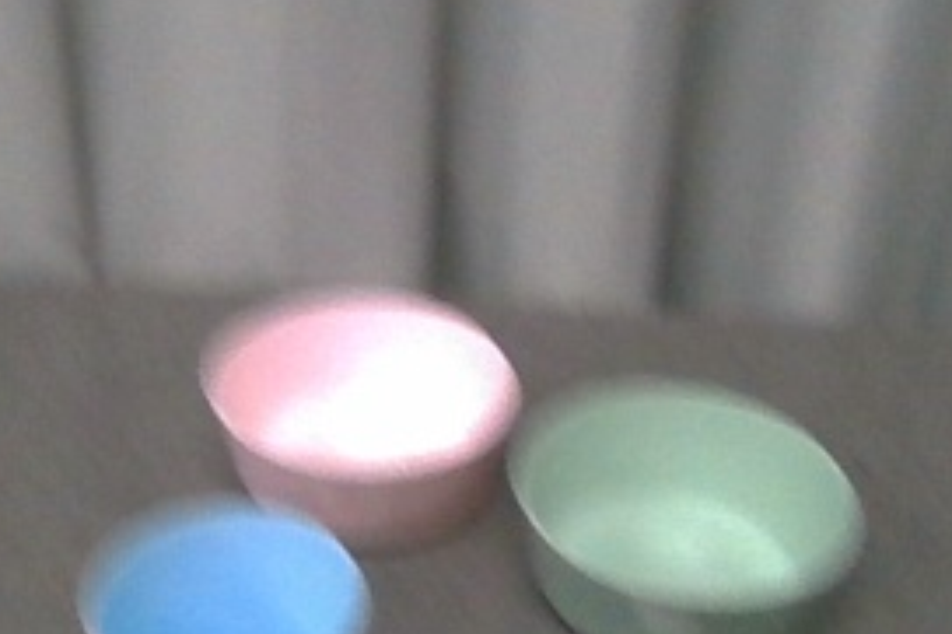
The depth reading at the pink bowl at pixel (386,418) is 59.6 cm.
